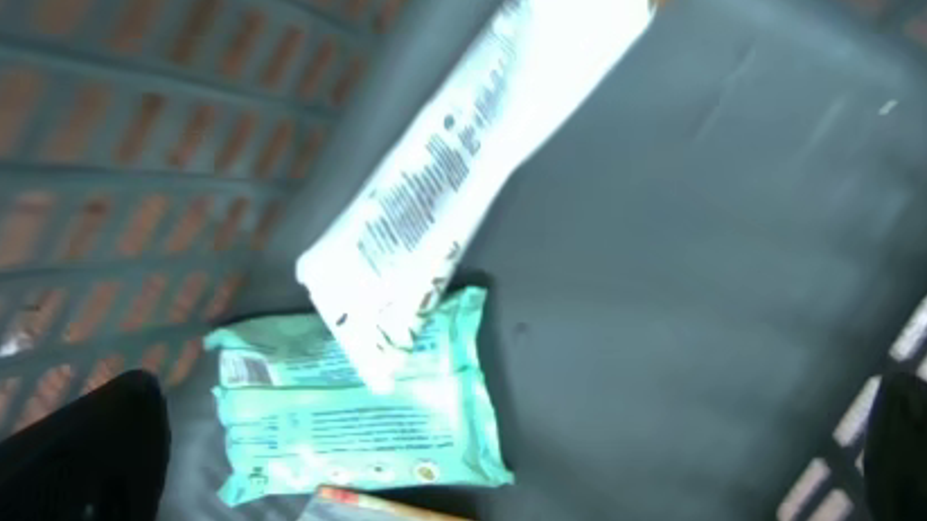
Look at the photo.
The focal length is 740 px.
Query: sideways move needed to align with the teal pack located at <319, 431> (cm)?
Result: Left by 7.8 centimetres
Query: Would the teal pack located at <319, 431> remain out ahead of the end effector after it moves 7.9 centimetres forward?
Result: Yes
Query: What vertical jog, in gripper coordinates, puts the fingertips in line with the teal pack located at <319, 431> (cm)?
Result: Down by 16.8 centimetres
